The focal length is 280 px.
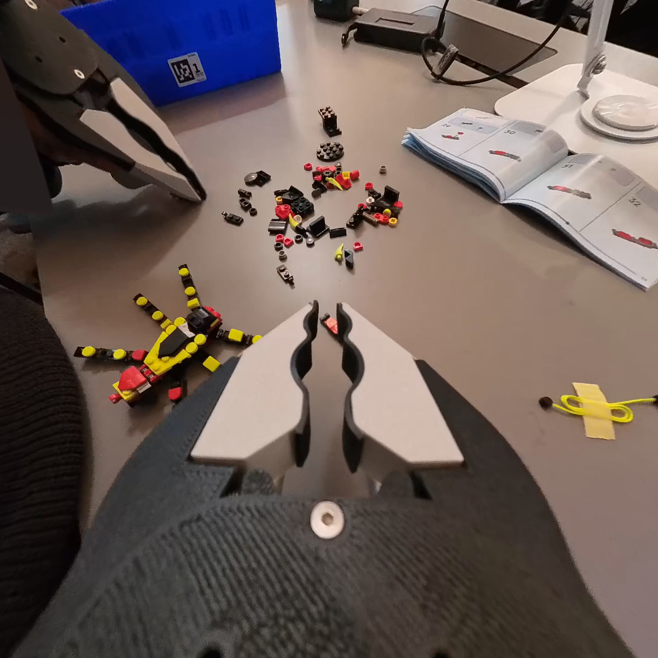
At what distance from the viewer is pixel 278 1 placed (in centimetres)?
55.3

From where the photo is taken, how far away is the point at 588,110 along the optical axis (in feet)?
1.00

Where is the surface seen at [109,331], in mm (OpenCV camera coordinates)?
(-185, 2, 233)

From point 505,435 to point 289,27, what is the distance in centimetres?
70.7

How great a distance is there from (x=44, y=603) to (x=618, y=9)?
2381mm

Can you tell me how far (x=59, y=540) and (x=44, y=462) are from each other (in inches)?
1.77

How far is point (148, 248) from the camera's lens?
0.895 ft

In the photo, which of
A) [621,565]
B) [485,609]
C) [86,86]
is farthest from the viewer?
[86,86]

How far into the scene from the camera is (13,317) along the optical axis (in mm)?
217

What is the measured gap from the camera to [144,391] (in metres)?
0.18

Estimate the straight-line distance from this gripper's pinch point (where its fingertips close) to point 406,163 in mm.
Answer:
240

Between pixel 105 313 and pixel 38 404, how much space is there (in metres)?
0.09

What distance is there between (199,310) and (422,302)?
0.17 metres

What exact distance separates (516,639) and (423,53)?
0.54 metres

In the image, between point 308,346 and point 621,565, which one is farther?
point 621,565

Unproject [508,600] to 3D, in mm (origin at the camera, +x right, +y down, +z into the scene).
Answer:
(27, 40, 41)

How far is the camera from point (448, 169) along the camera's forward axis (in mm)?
288

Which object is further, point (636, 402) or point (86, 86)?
point (86, 86)

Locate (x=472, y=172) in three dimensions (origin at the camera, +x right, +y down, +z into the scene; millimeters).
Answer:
(139, -152, 268)

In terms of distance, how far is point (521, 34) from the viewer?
413mm

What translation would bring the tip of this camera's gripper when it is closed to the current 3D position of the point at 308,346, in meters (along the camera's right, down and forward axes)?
(-0.008, 0.021, -0.050)

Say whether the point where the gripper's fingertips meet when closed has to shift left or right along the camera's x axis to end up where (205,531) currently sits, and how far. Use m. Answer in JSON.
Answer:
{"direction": "left", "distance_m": 0.022}

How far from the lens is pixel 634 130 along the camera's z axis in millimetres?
283

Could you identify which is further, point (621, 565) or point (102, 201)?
point (102, 201)

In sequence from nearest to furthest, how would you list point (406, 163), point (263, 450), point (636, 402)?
1. point (263, 450)
2. point (636, 402)
3. point (406, 163)

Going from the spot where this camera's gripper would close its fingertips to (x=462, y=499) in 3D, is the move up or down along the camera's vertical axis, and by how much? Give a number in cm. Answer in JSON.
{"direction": "down", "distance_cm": 4.9}

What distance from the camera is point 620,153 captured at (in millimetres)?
276
